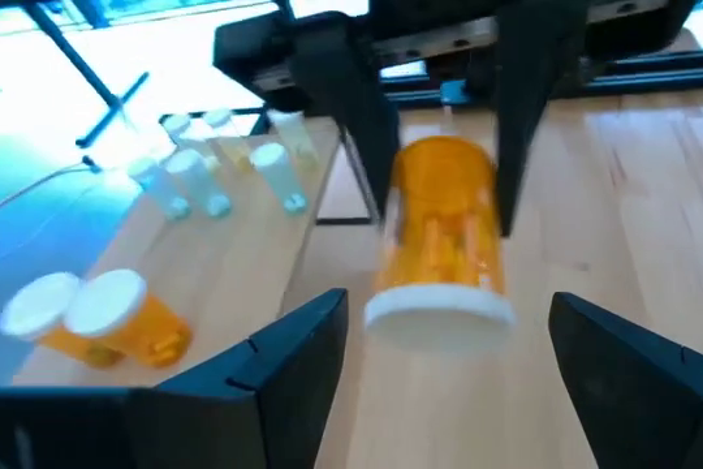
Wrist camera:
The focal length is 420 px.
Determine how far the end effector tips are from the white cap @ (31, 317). 11.6 in
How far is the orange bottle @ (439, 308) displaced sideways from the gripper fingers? 0.1 in left
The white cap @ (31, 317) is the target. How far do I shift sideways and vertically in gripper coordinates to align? 9.9 in left / 3.2 in down
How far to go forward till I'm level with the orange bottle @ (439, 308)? 0.3 in
